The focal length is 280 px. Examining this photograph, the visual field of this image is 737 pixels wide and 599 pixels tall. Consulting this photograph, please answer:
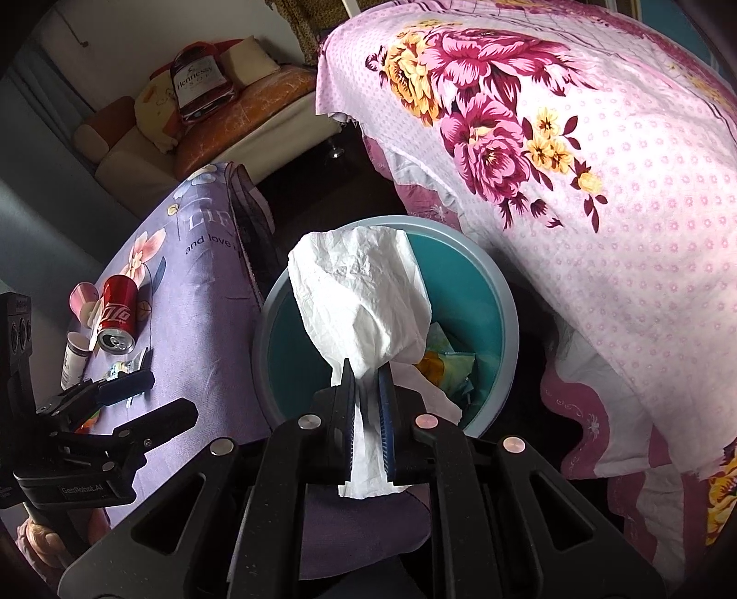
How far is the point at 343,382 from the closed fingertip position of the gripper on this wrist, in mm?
27

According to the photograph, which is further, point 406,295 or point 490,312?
point 490,312

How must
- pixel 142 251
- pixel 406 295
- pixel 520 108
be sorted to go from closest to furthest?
pixel 406 295 → pixel 520 108 → pixel 142 251

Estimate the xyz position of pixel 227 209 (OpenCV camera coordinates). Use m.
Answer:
(-0.202, -0.130, 0.370)

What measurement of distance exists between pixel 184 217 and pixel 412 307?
0.370 metres

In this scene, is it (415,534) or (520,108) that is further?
(415,534)

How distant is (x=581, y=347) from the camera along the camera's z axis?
218 millimetres

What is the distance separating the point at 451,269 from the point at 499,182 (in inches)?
3.98

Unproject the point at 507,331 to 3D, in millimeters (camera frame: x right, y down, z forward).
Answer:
(104, 25, 187)

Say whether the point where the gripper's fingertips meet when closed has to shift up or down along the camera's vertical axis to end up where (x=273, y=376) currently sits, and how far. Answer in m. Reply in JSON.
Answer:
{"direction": "down", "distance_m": 0.040}

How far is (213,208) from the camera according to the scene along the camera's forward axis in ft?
1.118

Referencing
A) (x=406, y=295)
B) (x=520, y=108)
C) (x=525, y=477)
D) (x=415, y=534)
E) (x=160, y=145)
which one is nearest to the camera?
(x=525, y=477)

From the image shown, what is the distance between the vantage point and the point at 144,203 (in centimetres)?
79.2

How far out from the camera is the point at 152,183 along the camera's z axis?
763mm

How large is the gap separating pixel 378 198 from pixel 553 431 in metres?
0.890

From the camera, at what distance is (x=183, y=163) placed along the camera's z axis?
0.826 m

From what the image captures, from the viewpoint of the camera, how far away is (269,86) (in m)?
0.825

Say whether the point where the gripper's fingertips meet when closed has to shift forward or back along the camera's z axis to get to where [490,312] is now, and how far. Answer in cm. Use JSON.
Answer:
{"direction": "forward", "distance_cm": 10.2}

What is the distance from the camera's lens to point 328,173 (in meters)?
1.132

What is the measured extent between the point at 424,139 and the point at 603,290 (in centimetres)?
28.4

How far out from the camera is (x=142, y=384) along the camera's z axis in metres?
0.172

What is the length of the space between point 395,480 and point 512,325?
161 mm

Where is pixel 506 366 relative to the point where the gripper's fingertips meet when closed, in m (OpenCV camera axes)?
(0.099, 0.012, 0.047)

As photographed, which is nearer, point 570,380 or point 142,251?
point 570,380

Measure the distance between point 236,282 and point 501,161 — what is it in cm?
29.7

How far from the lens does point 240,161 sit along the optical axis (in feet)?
2.907

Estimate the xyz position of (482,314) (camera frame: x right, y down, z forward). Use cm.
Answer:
(11.4, 1.6, 25.7)
